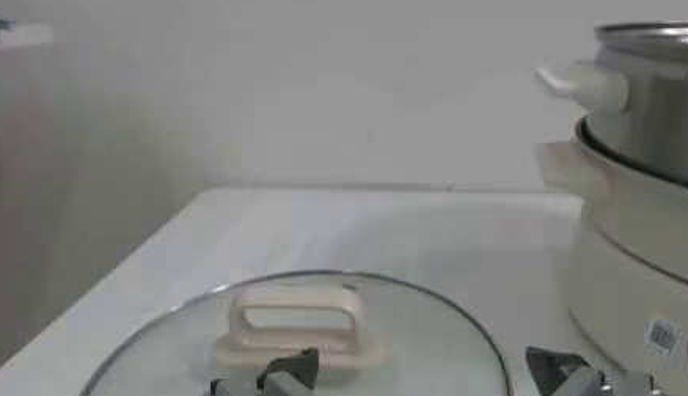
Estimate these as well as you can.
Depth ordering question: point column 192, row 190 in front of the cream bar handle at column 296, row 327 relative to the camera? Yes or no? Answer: No.
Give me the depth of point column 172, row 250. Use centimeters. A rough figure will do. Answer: 55
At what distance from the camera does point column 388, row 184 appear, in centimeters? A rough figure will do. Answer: 69
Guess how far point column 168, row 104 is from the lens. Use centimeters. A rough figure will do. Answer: 71
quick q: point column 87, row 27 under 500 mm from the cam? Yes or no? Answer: No.
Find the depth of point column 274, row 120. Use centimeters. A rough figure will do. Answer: 69
